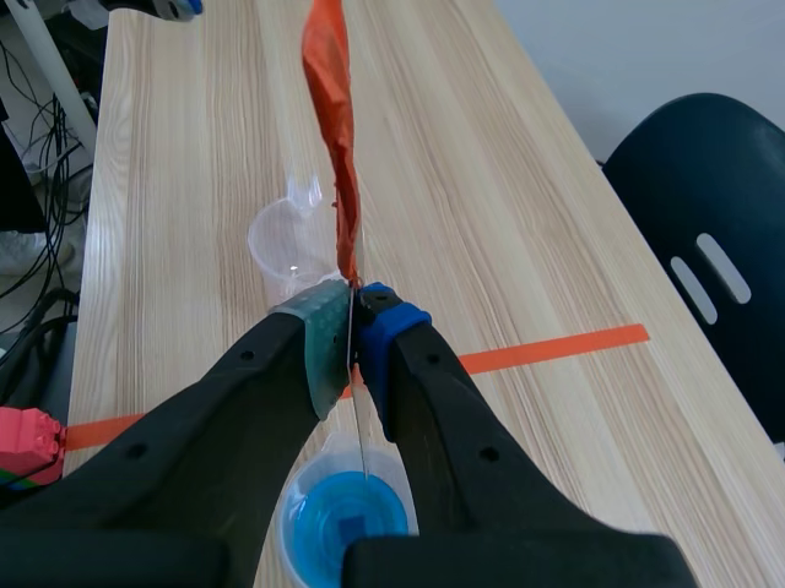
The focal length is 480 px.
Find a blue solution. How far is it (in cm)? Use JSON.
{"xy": [347, 507], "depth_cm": 35.6}
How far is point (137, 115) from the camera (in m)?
0.58
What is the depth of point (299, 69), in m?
0.66
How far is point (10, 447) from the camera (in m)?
0.33
